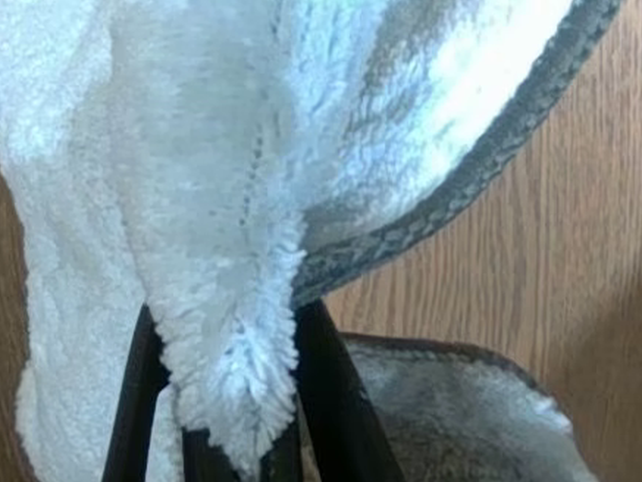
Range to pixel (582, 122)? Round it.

50 centimeters

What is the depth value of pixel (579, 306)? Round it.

53 centimeters

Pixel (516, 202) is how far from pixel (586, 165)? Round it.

4 centimeters

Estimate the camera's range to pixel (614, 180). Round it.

51 centimeters

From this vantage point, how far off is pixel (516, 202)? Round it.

51 centimeters

